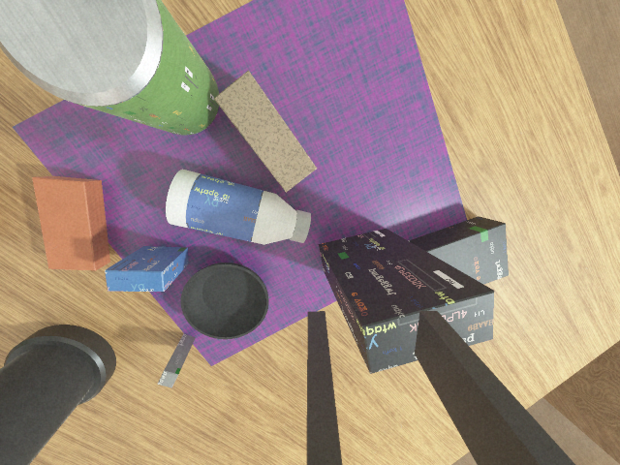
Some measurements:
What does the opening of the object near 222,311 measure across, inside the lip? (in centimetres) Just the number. 8
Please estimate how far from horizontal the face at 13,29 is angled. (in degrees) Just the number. 0
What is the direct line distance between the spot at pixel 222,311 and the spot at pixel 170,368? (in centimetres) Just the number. 7
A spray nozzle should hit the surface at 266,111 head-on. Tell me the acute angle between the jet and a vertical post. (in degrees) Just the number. 0
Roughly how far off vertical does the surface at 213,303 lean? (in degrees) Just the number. 89
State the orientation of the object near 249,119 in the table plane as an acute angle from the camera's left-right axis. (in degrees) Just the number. 54
